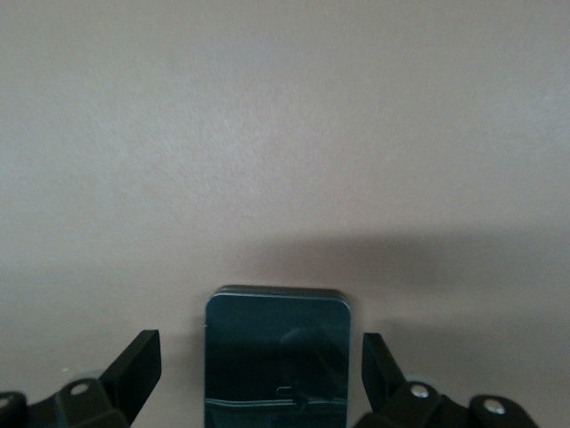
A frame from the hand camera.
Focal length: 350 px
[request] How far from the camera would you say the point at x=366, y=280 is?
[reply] 18.1 centimetres
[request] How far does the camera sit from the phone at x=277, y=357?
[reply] 17.2 centimetres
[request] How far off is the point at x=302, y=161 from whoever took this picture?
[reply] 18.2 centimetres
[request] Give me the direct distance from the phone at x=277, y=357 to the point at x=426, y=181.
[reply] 11.7 centimetres
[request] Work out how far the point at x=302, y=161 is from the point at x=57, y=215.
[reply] 14.1 centimetres
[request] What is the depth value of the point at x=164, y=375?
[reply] 19.1 centimetres
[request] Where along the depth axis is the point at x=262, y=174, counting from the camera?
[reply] 18.4 centimetres
